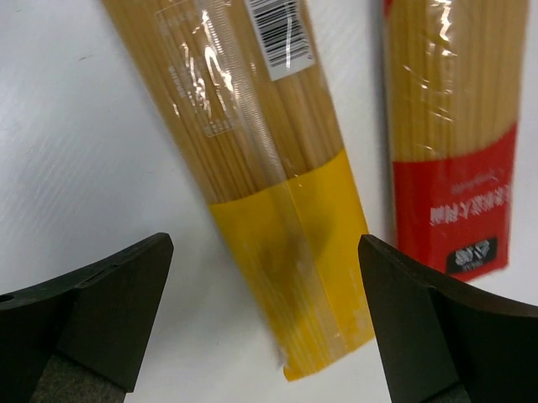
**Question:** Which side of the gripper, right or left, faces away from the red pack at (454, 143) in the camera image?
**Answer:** Left

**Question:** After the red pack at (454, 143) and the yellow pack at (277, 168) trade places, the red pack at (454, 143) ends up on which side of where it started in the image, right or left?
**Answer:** Left

